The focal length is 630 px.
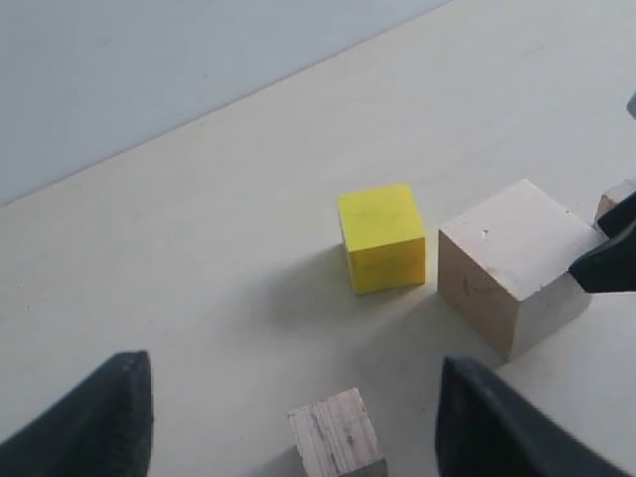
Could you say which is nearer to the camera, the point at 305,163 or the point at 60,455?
the point at 60,455

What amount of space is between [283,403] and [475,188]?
262 mm

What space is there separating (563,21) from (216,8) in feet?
1.267

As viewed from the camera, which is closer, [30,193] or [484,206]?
[484,206]

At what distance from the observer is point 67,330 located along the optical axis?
539 mm

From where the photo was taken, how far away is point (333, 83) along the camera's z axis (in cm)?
70.7

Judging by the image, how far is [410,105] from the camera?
66.5 centimetres

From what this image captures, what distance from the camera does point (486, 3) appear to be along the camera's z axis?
29.99 inches

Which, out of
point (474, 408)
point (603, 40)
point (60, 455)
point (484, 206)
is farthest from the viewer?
point (603, 40)

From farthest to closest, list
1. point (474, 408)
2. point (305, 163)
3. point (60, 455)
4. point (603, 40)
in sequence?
point (603, 40) > point (305, 163) > point (474, 408) > point (60, 455)

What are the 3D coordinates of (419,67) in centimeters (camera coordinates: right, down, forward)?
(11.2, -19.0, 70.4)

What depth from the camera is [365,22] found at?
729 millimetres

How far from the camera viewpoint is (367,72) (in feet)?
2.334

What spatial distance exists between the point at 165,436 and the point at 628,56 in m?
0.580

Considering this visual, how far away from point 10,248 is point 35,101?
5.71 inches

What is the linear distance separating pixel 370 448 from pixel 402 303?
0.484 feet

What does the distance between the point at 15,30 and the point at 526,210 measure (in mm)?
454

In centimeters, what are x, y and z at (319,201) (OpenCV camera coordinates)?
(0.1, -3.5, 59.6)

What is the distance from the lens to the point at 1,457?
7.8 centimetres

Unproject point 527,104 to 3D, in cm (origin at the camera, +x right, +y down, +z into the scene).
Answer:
(20.9, -13.4, 64.0)

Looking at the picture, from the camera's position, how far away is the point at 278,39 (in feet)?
2.254

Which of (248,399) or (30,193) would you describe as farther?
(30,193)

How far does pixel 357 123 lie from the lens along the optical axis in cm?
65.9
